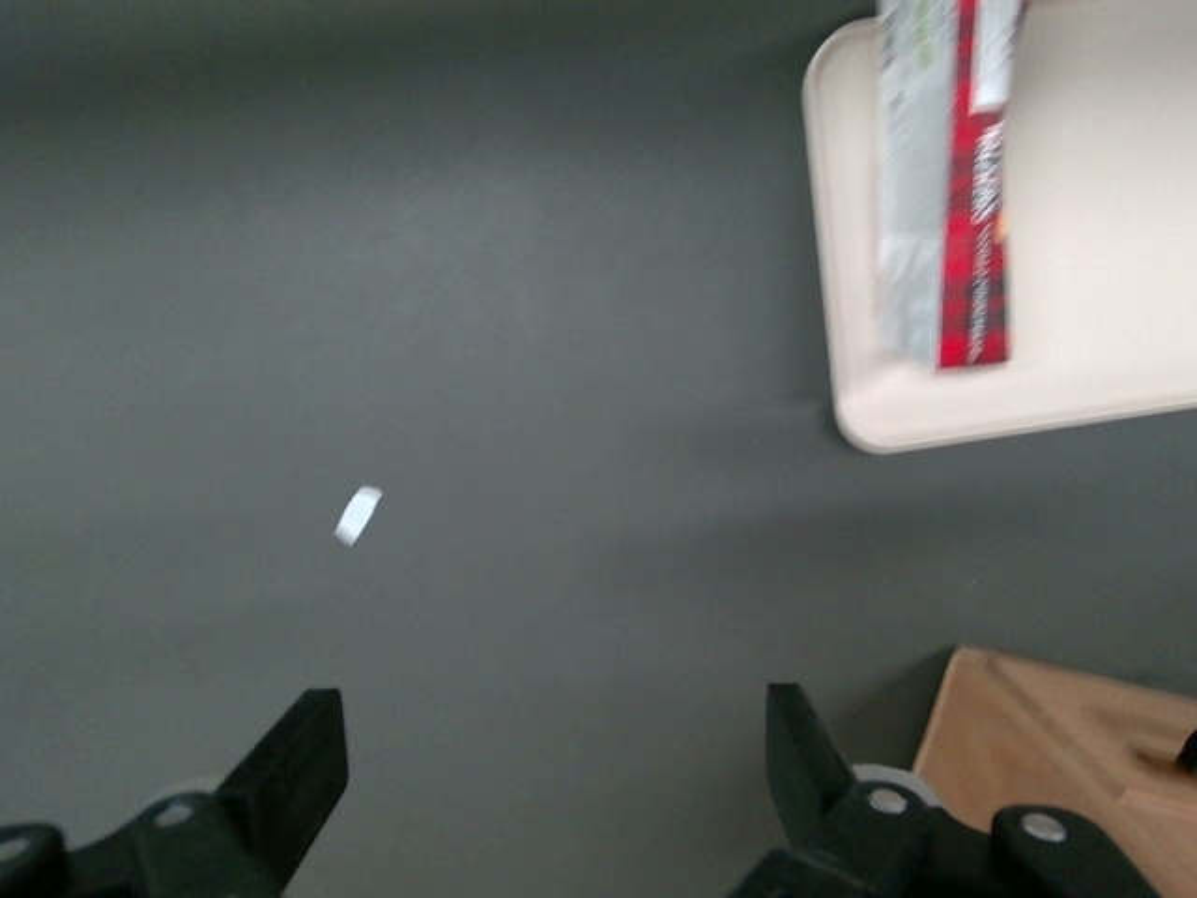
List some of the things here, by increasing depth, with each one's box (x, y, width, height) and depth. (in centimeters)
red plaid packaged box: [879, 0, 148, 369]; 36.3 cm
white plastic tray: [804, 0, 393, 453]; 44.6 cm
small white paper piece: [335, 486, 48, 60]; 52.2 cm

